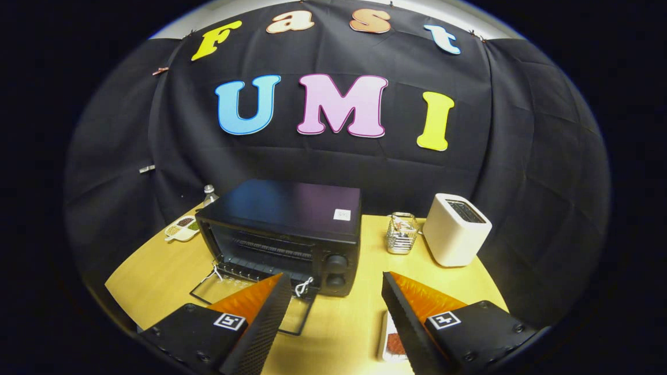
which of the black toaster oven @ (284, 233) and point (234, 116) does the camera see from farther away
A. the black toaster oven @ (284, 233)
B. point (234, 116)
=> B. point (234, 116)
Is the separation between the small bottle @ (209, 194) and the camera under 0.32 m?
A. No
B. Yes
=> A. No
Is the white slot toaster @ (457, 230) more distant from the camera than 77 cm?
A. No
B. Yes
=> A. No
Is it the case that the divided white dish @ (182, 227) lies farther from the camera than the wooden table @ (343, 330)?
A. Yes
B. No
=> A. Yes
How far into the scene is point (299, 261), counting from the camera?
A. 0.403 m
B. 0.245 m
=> A. 0.403 m
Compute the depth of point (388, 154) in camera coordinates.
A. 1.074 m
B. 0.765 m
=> B. 0.765 m
